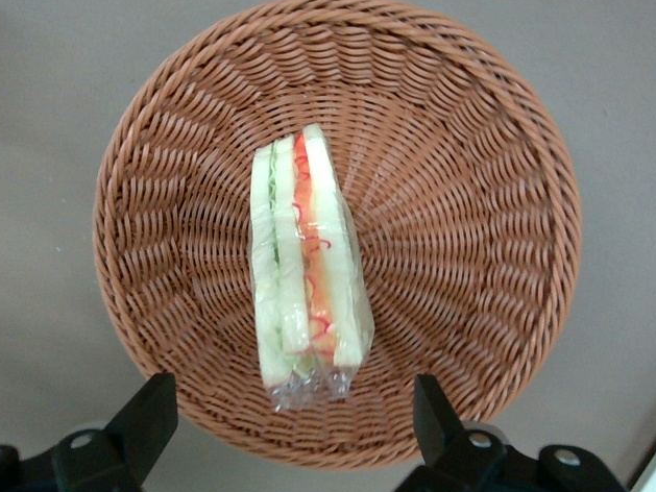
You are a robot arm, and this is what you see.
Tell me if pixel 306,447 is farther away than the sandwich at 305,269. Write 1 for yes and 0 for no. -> 1
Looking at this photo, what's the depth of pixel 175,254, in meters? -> Approx. 0.291 m
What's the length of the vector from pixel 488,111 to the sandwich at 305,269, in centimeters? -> Approx. 13.9 cm
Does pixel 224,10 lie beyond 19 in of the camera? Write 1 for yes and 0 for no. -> 0
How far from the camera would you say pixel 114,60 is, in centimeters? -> Approx. 27.8 cm
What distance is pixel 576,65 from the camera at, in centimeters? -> Approx. 26.3 cm
